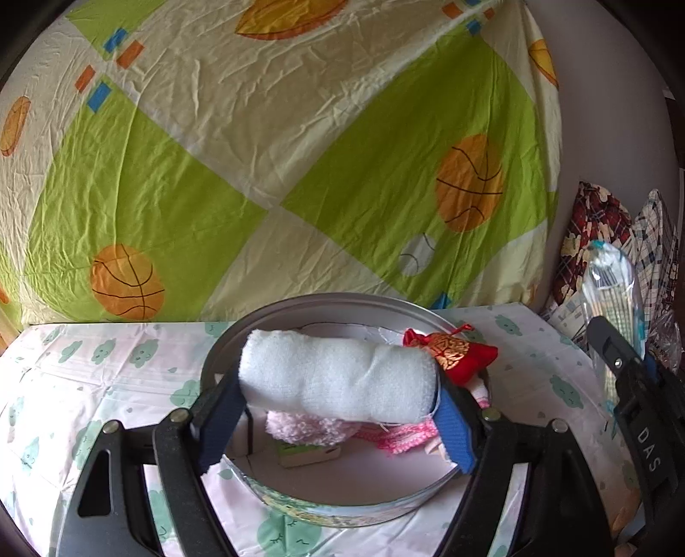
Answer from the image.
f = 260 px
* **red pouch (x, y):** (453, 355)
* **depth reading for the spot at pixel (484, 269):** 42 centimeters
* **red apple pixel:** Not found
* **the spot at pixel (478, 294) behind the spot at pixel (399, 480) (depth):** 28 centimeters
